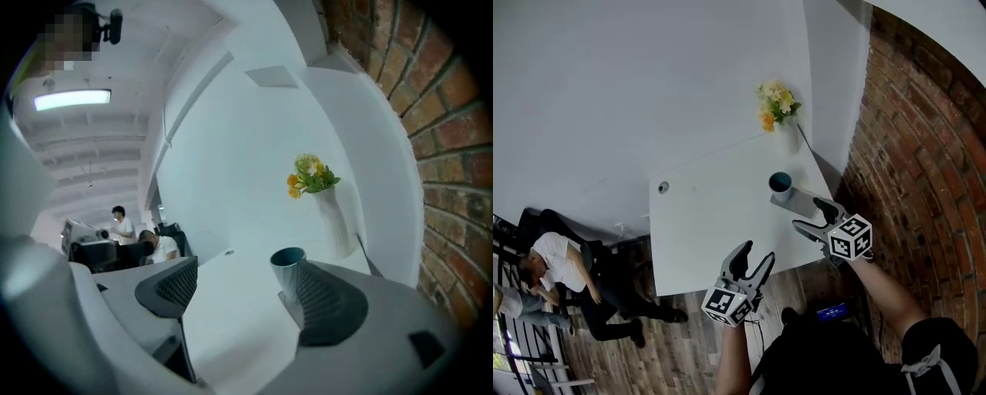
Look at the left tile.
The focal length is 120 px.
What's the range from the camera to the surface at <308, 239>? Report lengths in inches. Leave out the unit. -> 16.7
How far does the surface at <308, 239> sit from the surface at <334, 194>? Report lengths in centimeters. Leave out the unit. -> 21.6
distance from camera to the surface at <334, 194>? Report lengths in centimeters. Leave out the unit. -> 30.1
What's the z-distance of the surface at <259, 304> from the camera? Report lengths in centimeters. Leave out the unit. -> 25.1
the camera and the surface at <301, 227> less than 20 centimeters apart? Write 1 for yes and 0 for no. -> 0
